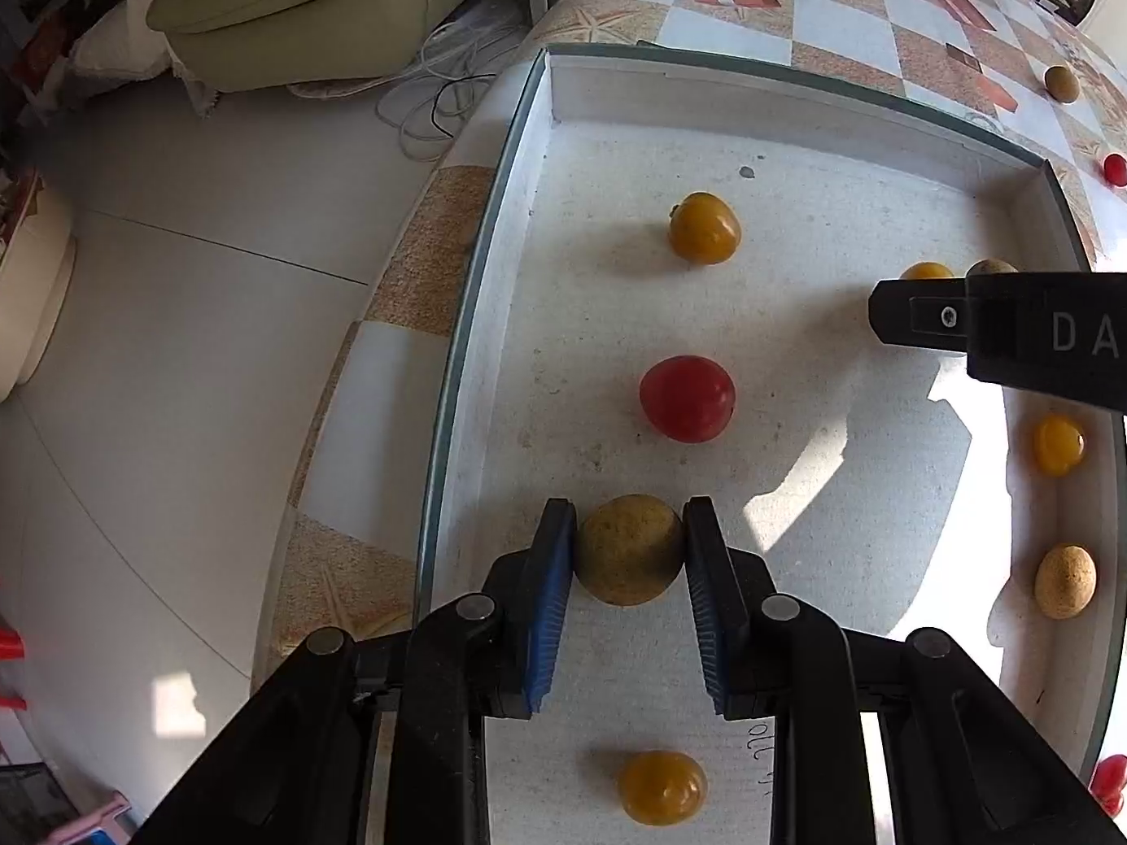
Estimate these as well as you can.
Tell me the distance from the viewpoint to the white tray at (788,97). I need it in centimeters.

15.3 cm

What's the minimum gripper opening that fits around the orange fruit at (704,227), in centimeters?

2.3 cm

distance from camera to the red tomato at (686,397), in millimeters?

121 mm

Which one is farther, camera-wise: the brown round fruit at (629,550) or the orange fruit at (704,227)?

The orange fruit

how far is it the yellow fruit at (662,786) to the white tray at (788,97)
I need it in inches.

8.5 in

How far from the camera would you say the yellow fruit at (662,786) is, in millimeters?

93 mm

